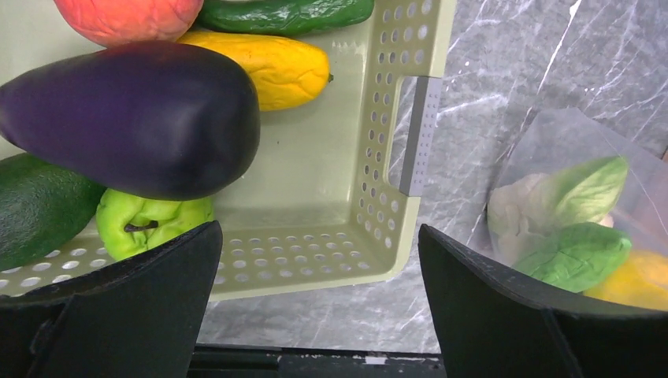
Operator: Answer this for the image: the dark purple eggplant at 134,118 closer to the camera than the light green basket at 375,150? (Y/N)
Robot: Y
